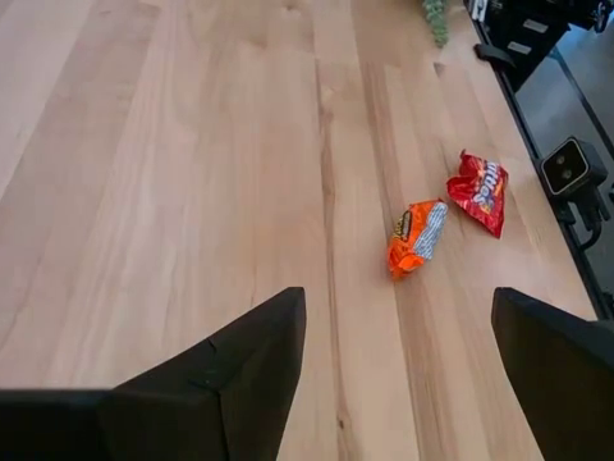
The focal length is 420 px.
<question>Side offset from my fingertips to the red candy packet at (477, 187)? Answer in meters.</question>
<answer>0.086 m right</answer>
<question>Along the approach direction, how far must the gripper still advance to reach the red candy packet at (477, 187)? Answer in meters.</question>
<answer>Roughly 0.255 m</answer>
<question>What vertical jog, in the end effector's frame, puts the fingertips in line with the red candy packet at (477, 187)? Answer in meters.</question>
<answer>0.028 m down</answer>
